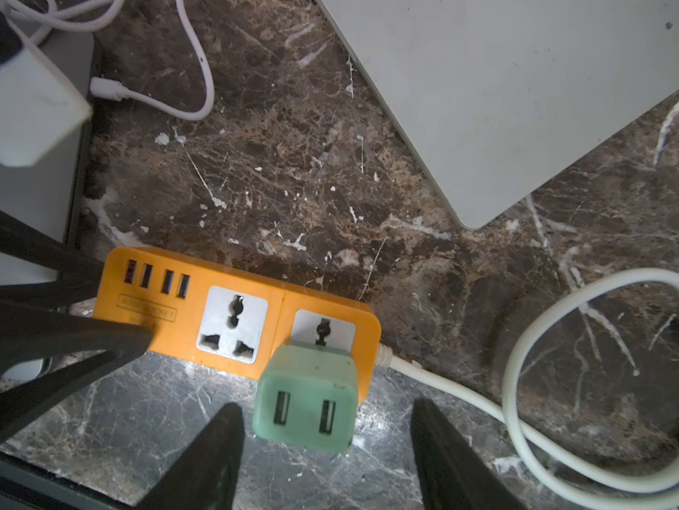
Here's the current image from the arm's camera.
Checking: how far is the orange power strip at pixel (278, 318) from my camera right now, in m? Answer in a sentence. From the viewpoint of this photo, the orange power strip at pixel (278, 318) is 0.156 meters away.
what is distance of the green charger at pixel (308, 401) to the camera
I need it in m. Answer in a sentence. From the lens, the green charger at pixel (308, 401) is about 0.113 meters away.
Could you work out the distance between the orange power strip at pixel (278, 318) and the green charger at pixel (308, 401), in m? Reply in plain English. Straight-line distance, the orange power strip at pixel (278, 318) to the green charger at pixel (308, 401): 0.053 meters.
